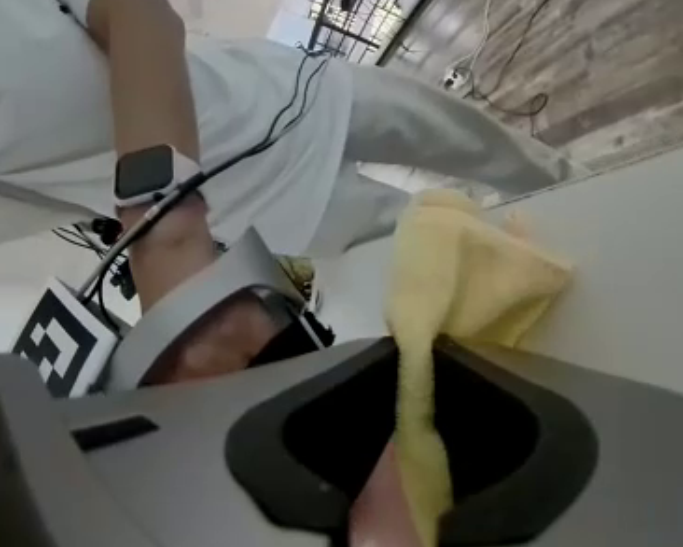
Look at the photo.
Operator: Can you tell how far the wooden floor seen at [652, 43] is from the camera?
a: 7.0 inches b: 3.6 inches c: 13.7 inches d: 1.8 inches
Robot: c
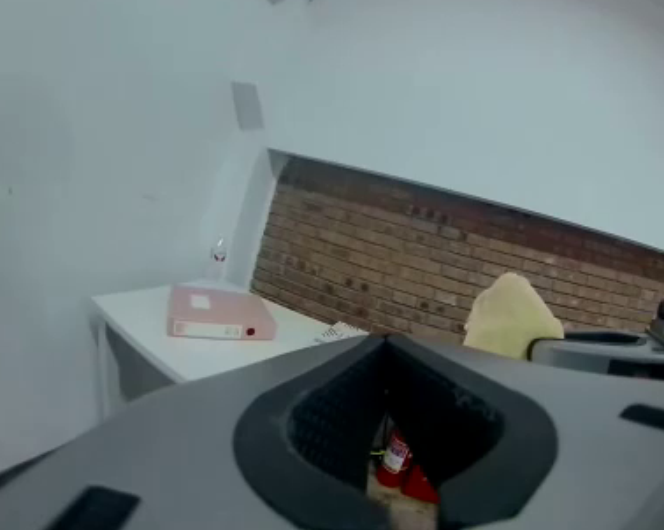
Operator: Can you tell how far the spot at [464, 236] is from the camera?
a: 67.7 inches b: 42.9 inches c: 27.2 inches d: 106.9 inches
Robot: b
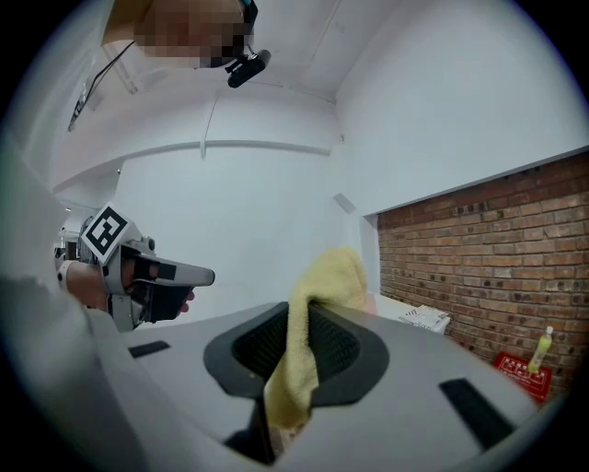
Operator: Can you tell how far the yellow cloth seen at [333, 278] is from the camera?
a: 4.4 inches b: 7.6 inches
Robot: a
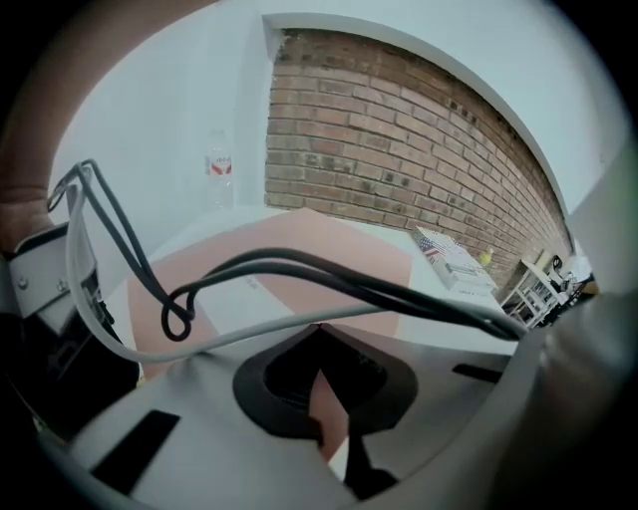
Operator: Can you tell how far the white rectangle seen at [239, 299] is from the camera?
a: 3.2 inches b: 9.4 inches c: 4.6 inches d: 6.5 inches
Robot: c
